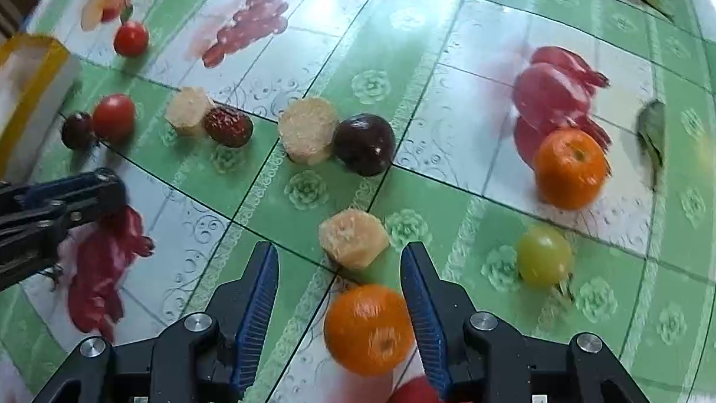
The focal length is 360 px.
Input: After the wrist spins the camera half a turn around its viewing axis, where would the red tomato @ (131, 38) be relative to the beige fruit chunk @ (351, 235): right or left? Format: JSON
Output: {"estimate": "right"}
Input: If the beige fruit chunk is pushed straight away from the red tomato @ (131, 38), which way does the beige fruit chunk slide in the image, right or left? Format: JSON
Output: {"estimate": "right"}
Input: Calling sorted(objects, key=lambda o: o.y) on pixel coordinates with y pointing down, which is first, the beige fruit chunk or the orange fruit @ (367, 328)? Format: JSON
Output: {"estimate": "the beige fruit chunk"}
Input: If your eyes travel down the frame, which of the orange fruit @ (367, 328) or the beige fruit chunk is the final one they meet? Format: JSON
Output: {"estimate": "the orange fruit"}
